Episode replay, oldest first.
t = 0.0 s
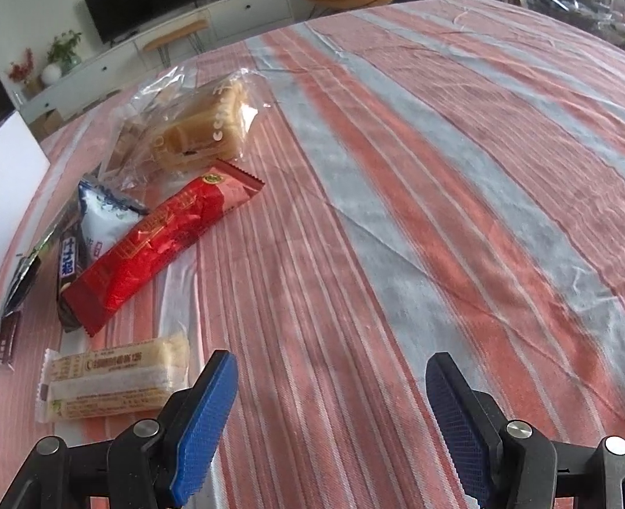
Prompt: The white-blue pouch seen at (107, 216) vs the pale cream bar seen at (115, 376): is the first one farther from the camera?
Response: yes

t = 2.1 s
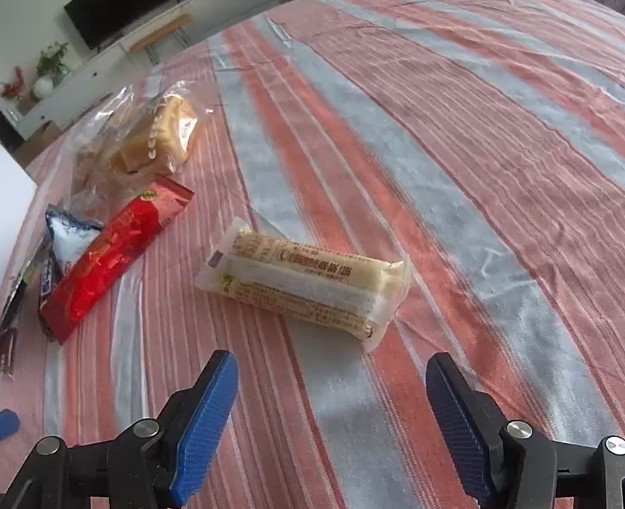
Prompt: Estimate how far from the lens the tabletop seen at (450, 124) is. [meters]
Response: 0.202 m

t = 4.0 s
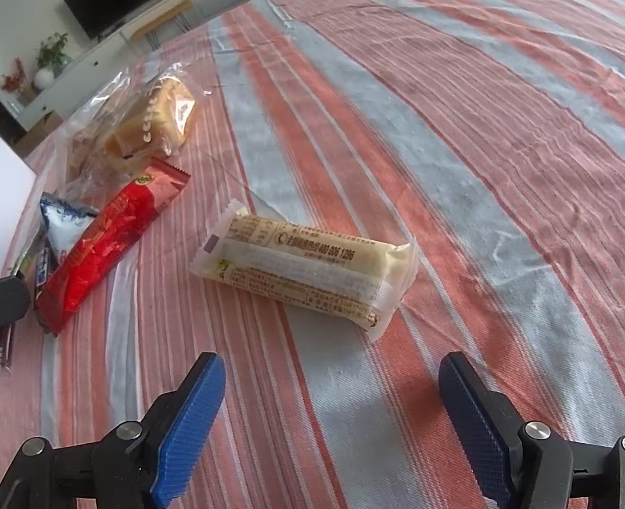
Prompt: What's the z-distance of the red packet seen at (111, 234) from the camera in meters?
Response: 0.196 m

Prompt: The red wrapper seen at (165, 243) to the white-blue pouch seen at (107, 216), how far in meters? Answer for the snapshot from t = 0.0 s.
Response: 0.061 m

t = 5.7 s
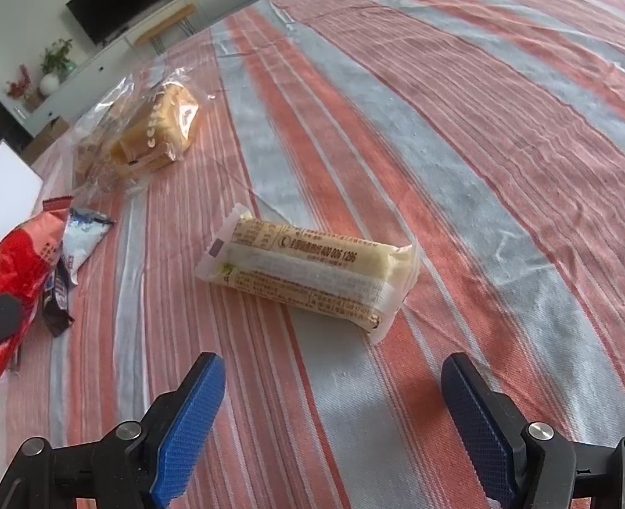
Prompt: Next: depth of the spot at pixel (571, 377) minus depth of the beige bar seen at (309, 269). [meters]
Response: -0.046 m

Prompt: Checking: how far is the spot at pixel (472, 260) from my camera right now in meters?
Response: 0.133 m

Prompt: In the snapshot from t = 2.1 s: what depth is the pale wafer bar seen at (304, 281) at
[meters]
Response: 0.149 m

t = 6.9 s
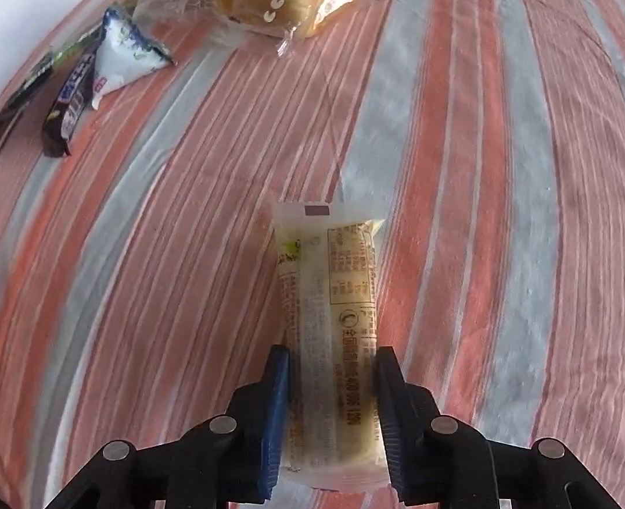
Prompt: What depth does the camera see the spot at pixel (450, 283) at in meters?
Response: 0.134 m

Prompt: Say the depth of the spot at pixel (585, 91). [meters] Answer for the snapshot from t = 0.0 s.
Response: 0.240 m

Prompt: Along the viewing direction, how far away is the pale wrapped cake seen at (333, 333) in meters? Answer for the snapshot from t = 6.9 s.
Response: 0.117 m

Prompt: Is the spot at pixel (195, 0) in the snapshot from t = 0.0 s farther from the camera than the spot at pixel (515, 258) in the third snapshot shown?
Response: yes

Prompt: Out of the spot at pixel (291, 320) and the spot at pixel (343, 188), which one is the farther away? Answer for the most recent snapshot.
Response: the spot at pixel (343, 188)

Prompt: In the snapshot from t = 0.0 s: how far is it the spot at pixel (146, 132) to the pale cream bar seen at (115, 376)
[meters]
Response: 0.178 m

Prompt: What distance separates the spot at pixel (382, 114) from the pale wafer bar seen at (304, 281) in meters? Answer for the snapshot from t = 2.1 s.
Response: 0.140 m

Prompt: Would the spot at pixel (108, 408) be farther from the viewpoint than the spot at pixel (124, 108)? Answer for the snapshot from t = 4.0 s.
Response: no

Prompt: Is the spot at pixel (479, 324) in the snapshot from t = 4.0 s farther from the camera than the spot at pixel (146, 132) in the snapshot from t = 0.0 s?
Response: no

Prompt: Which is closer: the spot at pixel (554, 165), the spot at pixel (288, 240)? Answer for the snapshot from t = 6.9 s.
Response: the spot at pixel (288, 240)

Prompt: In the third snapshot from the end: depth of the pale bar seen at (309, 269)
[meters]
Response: 0.138 m

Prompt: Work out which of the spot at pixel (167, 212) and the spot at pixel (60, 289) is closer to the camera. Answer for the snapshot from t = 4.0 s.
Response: the spot at pixel (60, 289)

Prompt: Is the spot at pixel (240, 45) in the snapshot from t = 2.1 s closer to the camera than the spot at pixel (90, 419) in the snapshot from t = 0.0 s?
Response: no

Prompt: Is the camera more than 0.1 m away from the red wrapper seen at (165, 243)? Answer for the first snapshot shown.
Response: yes

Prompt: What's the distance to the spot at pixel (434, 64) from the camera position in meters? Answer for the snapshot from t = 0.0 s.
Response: 0.310 m

